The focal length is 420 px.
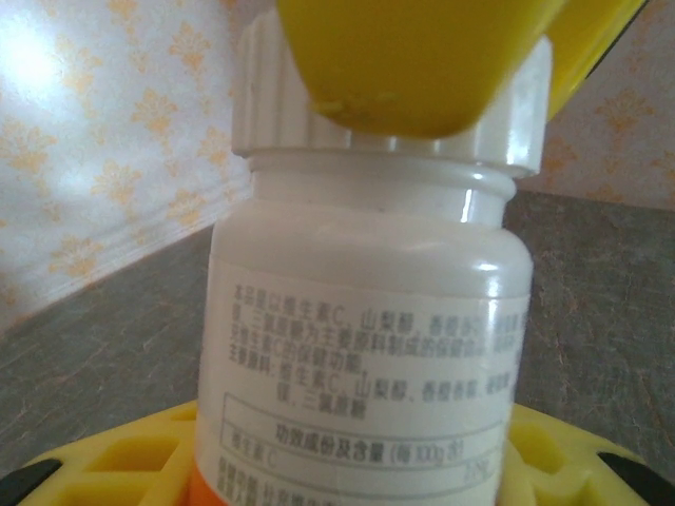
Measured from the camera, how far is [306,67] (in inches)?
1.83

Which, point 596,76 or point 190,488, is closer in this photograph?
point 190,488

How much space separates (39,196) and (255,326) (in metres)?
0.471

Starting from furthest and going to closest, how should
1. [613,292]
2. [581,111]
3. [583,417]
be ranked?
[581,111]
[613,292]
[583,417]

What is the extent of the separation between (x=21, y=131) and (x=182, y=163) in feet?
0.574

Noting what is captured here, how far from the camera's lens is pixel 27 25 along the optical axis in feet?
1.250

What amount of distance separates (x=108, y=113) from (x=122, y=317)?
22.5 centimetres

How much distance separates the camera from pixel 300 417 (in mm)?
50

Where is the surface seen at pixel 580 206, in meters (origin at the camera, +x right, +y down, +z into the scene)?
(0.306, -0.059, 0.507)

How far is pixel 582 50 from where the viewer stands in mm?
64

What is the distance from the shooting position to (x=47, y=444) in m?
0.285

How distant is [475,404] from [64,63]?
0.504m

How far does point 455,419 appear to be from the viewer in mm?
50

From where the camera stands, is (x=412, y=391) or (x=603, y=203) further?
(x=603, y=203)

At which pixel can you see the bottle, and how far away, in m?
[358,316], 0.048 m

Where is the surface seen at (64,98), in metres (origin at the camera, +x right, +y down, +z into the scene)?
(-0.272, -0.158, 0.417)

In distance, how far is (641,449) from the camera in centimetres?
23.5

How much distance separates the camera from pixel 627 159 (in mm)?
523
